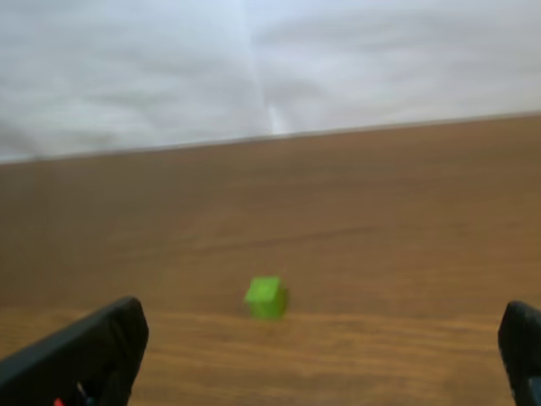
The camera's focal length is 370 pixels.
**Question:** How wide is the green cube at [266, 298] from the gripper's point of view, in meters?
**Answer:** 0.037 meters

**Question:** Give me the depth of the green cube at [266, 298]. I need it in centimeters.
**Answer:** I'd say 32.5 centimeters.

